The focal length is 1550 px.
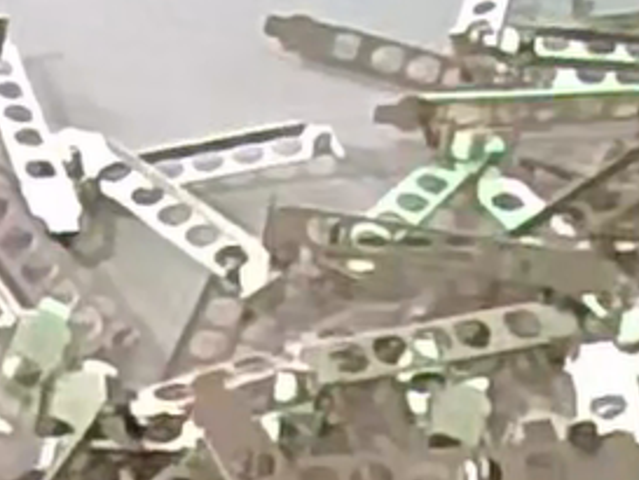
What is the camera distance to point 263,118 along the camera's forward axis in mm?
615

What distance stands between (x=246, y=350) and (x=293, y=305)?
32mm

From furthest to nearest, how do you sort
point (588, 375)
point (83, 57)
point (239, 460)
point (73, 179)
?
point (83, 57) > point (73, 179) > point (588, 375) > point (239, 460)

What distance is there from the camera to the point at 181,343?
0.519 meters

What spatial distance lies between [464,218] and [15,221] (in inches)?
6.54

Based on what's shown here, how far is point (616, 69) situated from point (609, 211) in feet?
0.359

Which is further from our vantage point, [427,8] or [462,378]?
[427,8]

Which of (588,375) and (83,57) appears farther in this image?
(83,57)

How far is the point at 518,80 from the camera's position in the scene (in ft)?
2.142

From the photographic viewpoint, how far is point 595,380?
49.8 centimetres

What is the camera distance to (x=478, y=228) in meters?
0.580

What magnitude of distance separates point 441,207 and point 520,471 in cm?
15.8

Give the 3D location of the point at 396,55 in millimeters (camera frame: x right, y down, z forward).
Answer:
(32, -78, 657)

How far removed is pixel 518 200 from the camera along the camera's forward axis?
589mm

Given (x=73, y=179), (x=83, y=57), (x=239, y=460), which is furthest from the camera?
(x=83, y=57)

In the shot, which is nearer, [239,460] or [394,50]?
[239,460]

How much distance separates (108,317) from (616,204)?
18.9 centimetres

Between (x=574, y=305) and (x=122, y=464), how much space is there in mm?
168

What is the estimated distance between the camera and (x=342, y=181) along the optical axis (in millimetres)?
593

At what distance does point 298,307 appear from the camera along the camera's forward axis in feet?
1.780

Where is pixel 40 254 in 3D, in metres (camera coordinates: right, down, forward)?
(-0.099, 0.005, 0.544)

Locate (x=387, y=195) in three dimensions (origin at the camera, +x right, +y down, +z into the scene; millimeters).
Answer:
(25, -17, 585)

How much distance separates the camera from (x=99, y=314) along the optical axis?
20.52 inches
